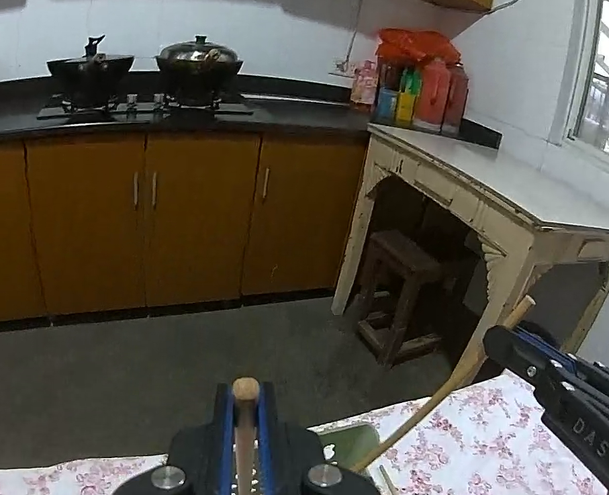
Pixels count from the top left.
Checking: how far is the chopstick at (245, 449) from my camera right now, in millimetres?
112 millimetres.
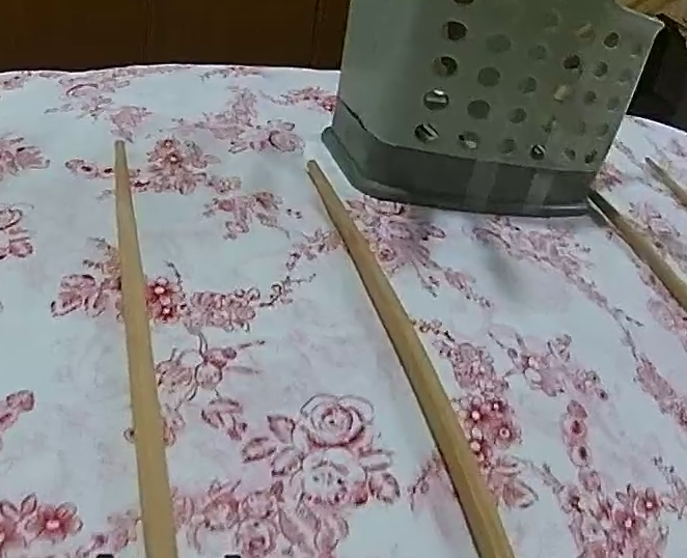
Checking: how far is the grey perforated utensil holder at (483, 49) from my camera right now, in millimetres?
227 millimetres.
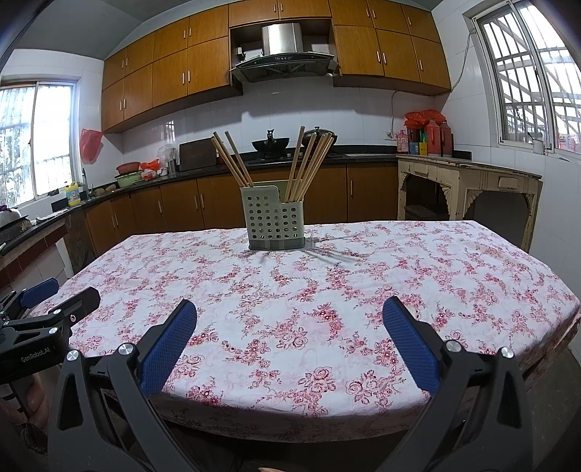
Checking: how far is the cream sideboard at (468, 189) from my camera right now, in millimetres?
755 millimetres.
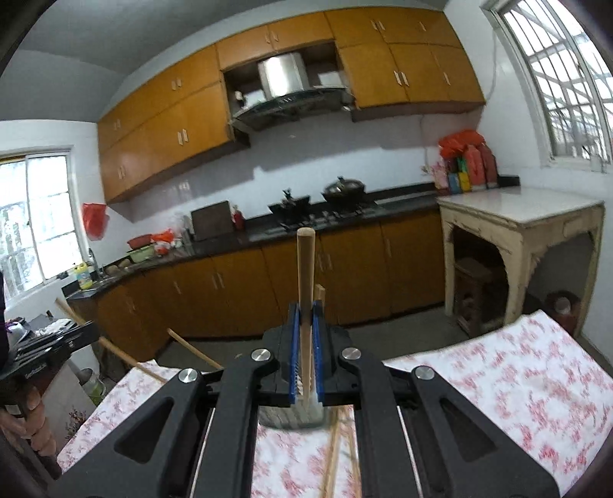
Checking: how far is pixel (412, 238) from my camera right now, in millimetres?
1376 millimetres.
